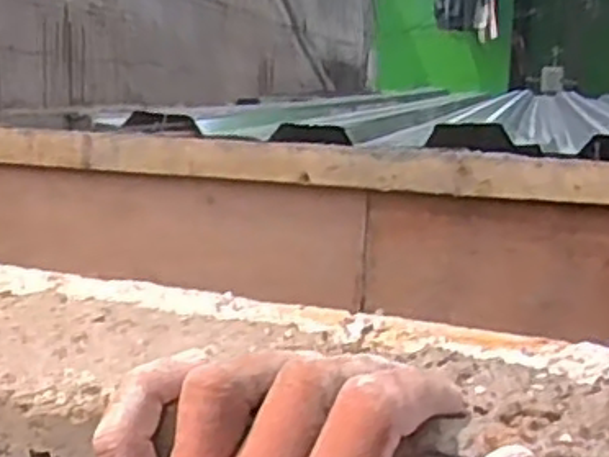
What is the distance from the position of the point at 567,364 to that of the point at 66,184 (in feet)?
3.667

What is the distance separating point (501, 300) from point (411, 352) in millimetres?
938

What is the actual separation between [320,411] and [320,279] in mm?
1060

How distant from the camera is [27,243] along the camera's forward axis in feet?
4.658

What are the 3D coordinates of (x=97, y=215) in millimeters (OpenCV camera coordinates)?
(-306, -19, 1384)

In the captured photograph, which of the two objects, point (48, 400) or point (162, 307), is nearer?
point (48, 400)

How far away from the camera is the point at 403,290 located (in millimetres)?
1315

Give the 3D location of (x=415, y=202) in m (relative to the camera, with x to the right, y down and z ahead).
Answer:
(0.152, -0.036, 1.285)

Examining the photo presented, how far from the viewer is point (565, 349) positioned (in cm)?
38.0

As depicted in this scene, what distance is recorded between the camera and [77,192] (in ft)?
4.540

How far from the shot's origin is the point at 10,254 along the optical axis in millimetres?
1434

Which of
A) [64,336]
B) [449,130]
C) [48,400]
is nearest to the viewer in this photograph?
[48,400]

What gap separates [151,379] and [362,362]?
0.065 meters

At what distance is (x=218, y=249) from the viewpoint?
1.355 meters

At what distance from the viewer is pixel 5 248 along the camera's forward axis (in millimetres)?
1435

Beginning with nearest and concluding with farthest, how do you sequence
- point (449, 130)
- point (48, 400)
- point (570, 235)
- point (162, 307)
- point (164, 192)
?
point (48, 400) → point (162, 307) → point (570, 235) → point (164, 192) → point (449, 130)

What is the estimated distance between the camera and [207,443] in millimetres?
270

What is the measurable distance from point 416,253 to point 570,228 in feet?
0.690

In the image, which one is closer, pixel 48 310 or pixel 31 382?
pixel 31 382

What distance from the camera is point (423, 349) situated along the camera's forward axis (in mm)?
379

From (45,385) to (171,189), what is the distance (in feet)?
3.455

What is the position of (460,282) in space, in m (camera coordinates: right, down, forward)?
(0.217, 0.075, 1.296)

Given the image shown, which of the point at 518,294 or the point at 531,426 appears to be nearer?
the point at 531,426
